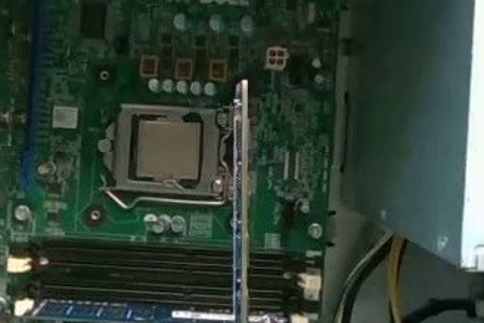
<question>Is the CPU socket too wide for fingers limited to a 3 inches opening?
A. Yes
B. No</question>
<answer>B</answer>
<question>To be centred horizontally in the shot, must the CPU socket move to the right or to the left?
A. left
B. right</question>
<answer>B</answer>
<question>The motherboard at (53,158) is fixed in place; which horizontal direction should the CPU socket be shifted to reach it?
A. left
B. right</question>
<answer>A</answer>
